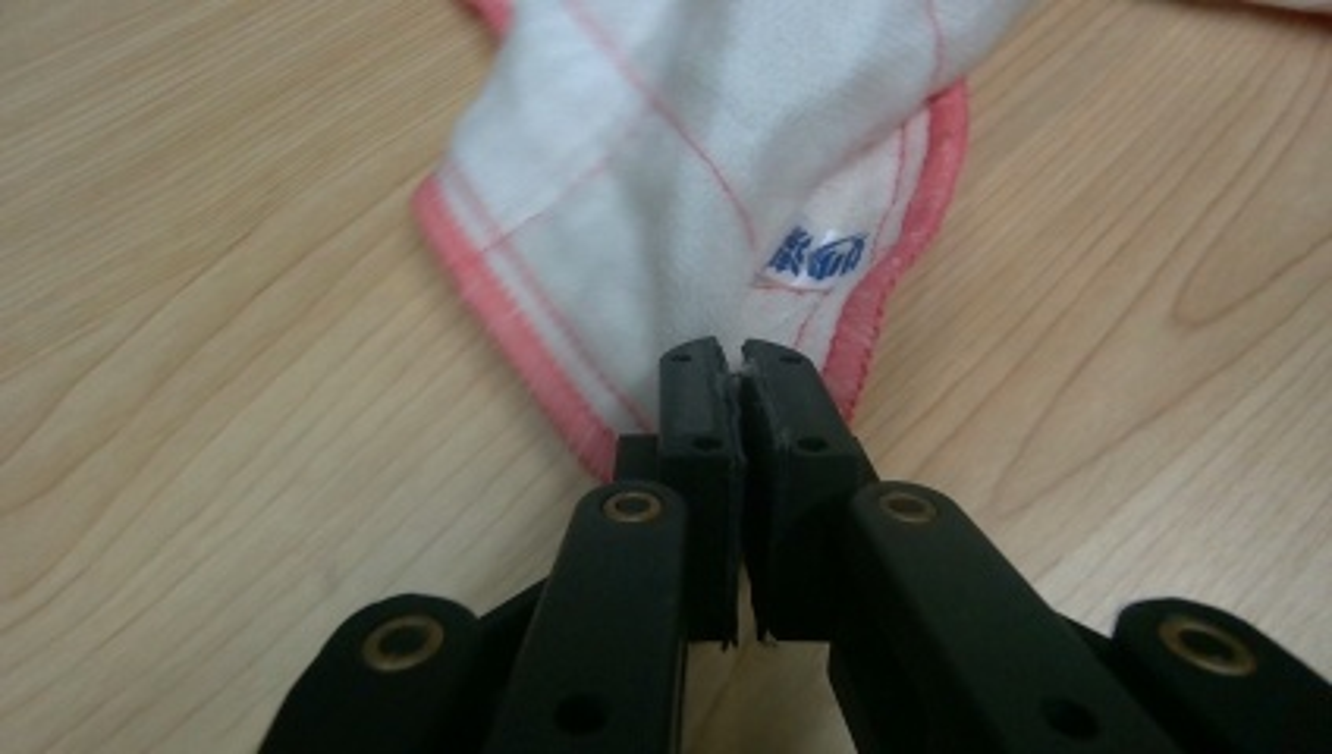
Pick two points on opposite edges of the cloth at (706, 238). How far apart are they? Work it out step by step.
True size ≈ 8.9 cm
Opposite edges: (431, 238), (928, 238)
Size in pixels = 928 - 431 = 497 px
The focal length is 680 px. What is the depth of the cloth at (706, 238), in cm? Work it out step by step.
Depth = focal length · true size / size in pixels = 680 · 8.9 / 497 = 12.2 cm
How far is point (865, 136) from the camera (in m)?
0.12
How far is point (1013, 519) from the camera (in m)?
0.11
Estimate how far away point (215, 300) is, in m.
0.13
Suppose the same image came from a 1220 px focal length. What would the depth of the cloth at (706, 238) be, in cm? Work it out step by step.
Depth = focal length · true size / size in pixels = 1220 · 8.9 / 497 = 21.8 cm
